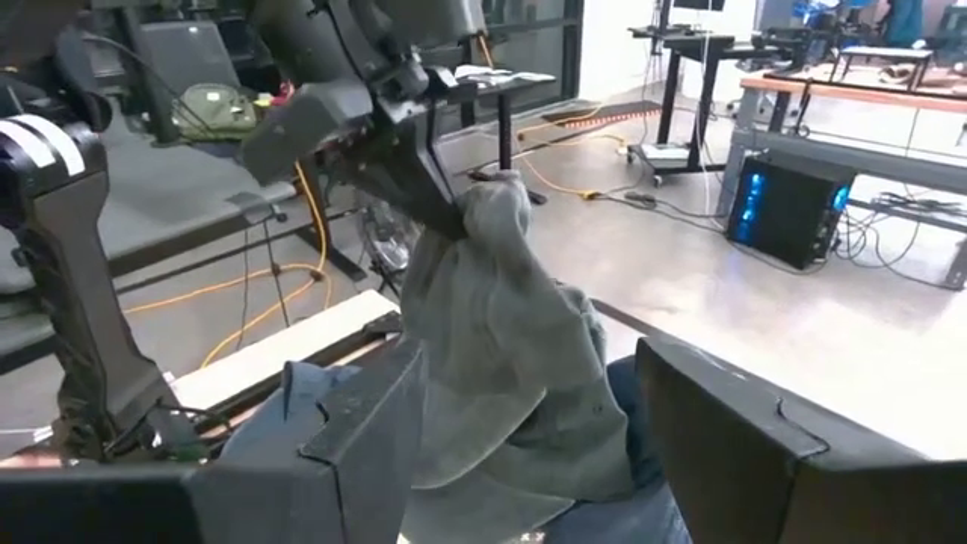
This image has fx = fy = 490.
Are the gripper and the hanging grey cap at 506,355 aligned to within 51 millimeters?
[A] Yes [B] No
[B]
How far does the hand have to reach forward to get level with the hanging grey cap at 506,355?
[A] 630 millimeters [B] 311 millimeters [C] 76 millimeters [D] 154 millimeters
[D]
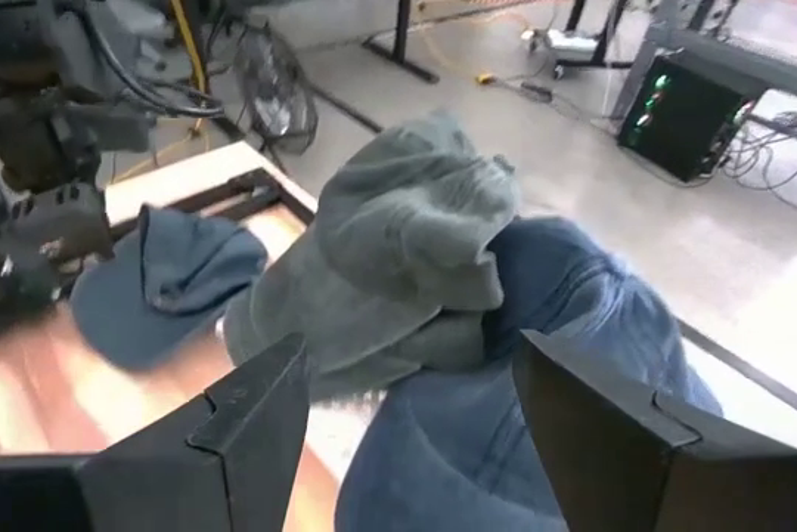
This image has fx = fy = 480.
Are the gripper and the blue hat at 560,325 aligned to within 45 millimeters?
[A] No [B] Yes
[A]
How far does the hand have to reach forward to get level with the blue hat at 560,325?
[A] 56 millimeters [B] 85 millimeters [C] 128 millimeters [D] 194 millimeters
[C]
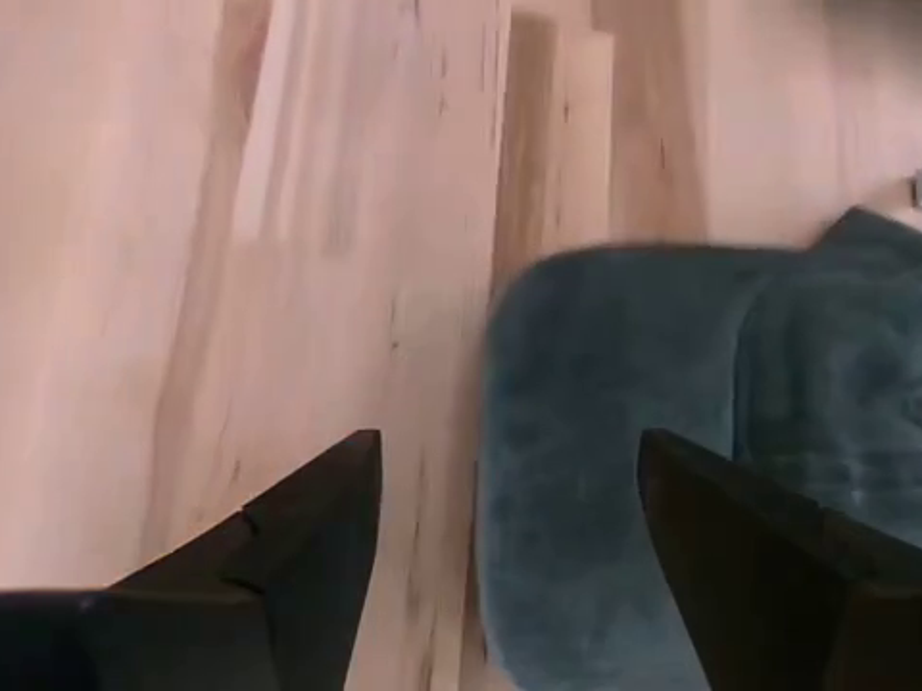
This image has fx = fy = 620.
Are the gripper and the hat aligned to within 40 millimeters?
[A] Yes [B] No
[B]
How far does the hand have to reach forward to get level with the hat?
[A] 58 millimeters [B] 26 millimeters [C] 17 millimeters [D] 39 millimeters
[A]
